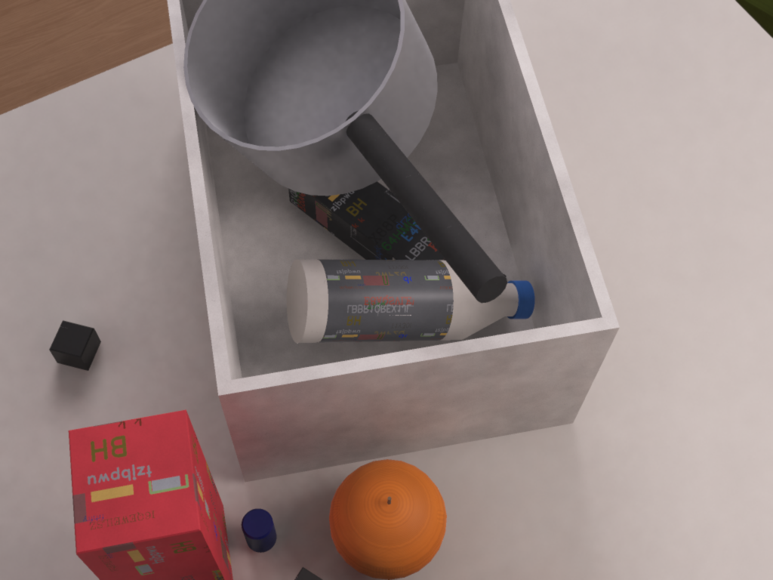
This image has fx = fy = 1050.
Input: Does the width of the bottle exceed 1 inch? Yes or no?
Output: Yes
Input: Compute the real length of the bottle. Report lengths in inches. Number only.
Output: 7.5
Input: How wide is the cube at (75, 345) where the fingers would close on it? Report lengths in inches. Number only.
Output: 1.3
